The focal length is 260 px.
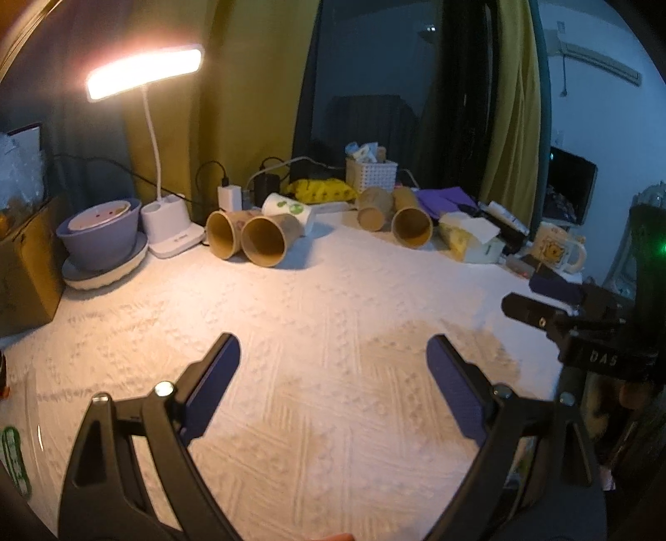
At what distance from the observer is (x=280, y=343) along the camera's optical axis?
24.0cm

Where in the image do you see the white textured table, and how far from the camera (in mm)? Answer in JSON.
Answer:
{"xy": [316, 316], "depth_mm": 277}

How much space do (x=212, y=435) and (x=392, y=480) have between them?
0.14 metres

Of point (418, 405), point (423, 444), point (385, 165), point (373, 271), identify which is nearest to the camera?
point (423, 444)

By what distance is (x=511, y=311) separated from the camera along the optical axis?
148 millimetres

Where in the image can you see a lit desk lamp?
[144,77]

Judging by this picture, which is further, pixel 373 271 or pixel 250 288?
pixel 373 271

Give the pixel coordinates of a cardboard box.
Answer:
(25, 266)

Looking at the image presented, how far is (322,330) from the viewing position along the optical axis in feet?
0.85

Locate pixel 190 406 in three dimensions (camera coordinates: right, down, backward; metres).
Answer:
(-0.046, 0.044, -0.065)

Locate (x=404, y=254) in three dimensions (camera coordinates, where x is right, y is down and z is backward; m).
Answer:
(0.123, -0.026, -0.418)

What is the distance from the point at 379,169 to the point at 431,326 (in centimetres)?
39.7

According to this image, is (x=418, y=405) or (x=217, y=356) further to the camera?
(x=418, y=405)

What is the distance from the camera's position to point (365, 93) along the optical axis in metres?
0.63

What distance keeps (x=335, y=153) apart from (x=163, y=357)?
0.63 m

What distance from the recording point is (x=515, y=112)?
0.74 meters

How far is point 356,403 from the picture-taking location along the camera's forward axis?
0.619 ft

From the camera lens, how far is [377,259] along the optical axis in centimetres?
39.8

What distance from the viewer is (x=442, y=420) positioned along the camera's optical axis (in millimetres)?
172

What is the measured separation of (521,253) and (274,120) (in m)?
0.60

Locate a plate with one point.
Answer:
(103, 279)
